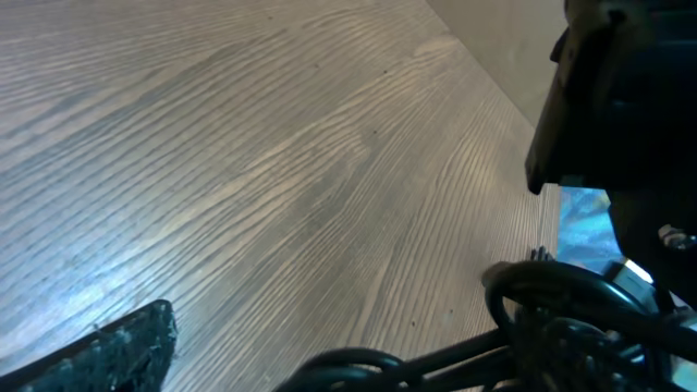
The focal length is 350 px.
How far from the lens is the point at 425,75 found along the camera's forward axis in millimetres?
630

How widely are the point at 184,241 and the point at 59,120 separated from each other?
0.123 meters

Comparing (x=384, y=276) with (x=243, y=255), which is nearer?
(x=243, y=255)

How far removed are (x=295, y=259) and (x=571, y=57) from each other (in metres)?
0.259

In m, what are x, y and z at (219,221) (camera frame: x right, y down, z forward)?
(-0.105, 0.020, 0.286)

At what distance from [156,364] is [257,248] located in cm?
21.2

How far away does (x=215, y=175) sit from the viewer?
302 millimetres

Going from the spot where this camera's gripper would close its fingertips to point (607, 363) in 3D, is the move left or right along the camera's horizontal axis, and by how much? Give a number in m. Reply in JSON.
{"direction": "right", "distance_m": 0.048}

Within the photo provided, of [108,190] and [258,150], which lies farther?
[258,150]

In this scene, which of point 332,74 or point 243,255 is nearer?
point 243,255

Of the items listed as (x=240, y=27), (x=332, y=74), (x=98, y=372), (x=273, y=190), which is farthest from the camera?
(x=332, y=74)

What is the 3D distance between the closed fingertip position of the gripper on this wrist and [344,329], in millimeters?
228

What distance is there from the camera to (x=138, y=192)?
260 mm

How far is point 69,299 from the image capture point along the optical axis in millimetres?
209

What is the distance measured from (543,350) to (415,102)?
20.46 inches

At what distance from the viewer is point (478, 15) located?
2.537 ft

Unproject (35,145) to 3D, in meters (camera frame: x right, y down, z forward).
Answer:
(-0.211, -0.034, 0.235)

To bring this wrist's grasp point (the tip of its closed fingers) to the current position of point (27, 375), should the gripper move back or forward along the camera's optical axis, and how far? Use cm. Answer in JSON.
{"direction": "back", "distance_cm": 3.9}

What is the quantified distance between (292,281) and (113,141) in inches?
6.94

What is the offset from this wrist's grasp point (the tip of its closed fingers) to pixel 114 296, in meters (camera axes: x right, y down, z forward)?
(-0.148, 0.030, 0.128)

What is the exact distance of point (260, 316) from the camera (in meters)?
0.271

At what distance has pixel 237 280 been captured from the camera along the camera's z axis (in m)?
0.274

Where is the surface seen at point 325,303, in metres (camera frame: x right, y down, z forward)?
(-0.021, 0.093, 0.309)

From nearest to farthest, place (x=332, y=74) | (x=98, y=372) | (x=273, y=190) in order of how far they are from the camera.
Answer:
(x=98, y=372) < (x=273, y=190) < (x=332, y=74)

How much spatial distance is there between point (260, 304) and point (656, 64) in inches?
10.46

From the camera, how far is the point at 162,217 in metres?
0.262

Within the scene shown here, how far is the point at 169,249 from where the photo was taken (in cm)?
25.4
